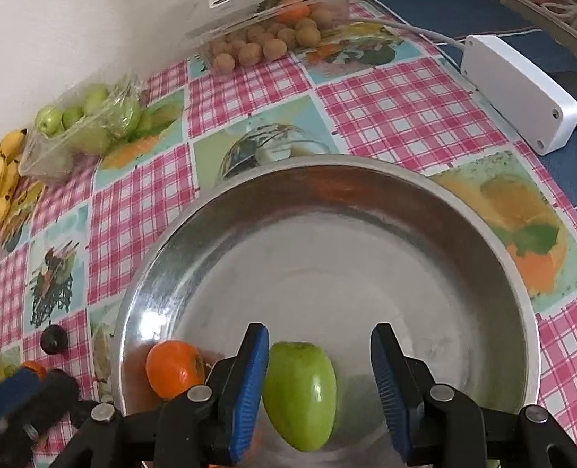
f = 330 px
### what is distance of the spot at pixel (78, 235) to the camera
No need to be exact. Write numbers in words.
Twenty-eight centimetres

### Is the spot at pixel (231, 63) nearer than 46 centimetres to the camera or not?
Yes

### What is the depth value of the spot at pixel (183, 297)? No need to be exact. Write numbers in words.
Twenty centimetres

